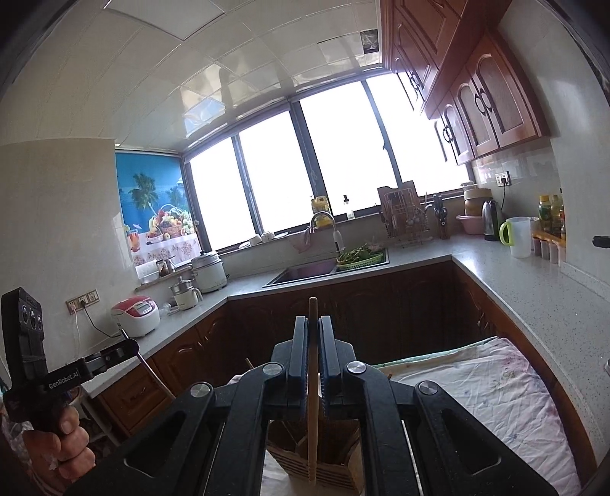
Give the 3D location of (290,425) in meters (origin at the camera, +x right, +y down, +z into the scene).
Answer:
(-0.031, 0.258, 0.302)

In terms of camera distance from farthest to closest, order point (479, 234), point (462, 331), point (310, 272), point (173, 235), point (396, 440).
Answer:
point (173, 235) > point (310, 272) > point (479, 234) > point (462, 331) > point (396, 440)

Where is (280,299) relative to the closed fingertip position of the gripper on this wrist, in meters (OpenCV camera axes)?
(-0.182, 0.193, 1.281)

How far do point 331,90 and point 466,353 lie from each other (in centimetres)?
213.5

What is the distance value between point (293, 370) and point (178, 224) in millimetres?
2336

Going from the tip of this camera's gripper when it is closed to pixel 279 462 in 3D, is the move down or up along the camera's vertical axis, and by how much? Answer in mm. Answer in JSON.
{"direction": "down", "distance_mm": 296}

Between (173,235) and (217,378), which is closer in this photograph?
(217,378)

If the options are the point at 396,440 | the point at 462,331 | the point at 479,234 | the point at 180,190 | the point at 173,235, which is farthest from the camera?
the point at 180,190

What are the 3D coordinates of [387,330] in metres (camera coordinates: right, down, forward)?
(0.451, 0.400, 1.271)

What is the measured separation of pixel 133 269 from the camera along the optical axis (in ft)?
4.52

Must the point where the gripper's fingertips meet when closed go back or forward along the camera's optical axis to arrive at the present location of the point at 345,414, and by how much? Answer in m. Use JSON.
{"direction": "back", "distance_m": 0.065}

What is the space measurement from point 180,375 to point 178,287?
24.68 inches

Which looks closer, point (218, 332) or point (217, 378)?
point (217, 378)

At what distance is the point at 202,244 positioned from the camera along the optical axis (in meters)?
2.30

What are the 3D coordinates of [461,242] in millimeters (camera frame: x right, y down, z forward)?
(906, -114, 1190)

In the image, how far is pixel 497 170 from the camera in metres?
1.09

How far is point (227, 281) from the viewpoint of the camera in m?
2.05

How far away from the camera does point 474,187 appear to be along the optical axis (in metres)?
1.40

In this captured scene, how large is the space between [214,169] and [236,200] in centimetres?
45.0

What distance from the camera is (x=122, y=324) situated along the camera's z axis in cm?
100.0

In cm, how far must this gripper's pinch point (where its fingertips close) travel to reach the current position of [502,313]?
70.2

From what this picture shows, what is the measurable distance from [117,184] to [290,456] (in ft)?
6.46

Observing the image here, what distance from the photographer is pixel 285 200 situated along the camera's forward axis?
2051 mm

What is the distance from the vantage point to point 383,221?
4.945ft

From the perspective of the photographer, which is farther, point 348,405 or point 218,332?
point 218,332

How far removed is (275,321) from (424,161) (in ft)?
5.45

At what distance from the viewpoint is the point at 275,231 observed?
2.15 meters
